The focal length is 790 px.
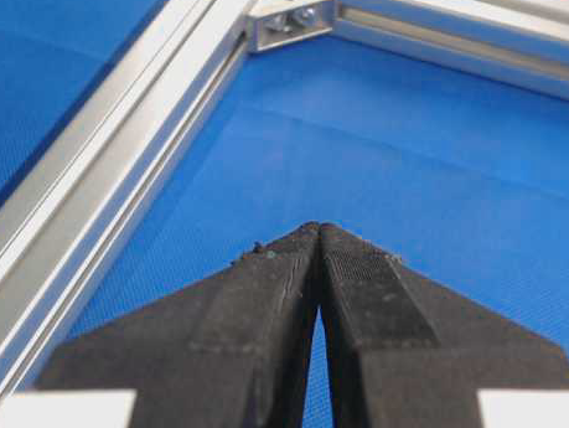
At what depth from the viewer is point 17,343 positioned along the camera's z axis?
0.768 ft

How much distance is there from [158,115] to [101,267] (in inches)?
2.46

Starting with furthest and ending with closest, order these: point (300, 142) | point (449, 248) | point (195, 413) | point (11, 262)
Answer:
1. point (300, 142)
2. point (449, 248)
3. point (11, 262)
4. point (195, 413)

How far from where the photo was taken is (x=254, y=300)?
0.096m

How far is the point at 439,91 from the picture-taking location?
336 millimetres

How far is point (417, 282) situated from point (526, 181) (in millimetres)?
215

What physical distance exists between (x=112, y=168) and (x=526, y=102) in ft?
0.572

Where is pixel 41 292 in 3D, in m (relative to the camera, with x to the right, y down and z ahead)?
(-0.073, 0.024, 0.240)

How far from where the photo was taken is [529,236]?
0.936 ft

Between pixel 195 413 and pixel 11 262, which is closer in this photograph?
pixel 195 413

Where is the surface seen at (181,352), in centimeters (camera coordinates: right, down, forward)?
(-1.0, 1.3, 7.6)

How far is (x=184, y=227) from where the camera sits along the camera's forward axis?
0.285 m

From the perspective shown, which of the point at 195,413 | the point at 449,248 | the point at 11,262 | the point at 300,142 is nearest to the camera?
the point at 195,413

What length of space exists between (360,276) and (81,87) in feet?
0.826

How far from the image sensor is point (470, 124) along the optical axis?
32.2cm

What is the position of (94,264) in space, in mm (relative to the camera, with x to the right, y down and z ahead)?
(-63, 17, 264)

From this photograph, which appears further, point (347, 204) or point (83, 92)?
point (83, 92)

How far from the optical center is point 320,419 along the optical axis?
0.237 meters

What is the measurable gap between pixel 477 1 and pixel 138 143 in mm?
158

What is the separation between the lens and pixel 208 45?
320mm

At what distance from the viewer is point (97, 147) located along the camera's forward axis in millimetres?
284

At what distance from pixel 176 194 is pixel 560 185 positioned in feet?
0.482
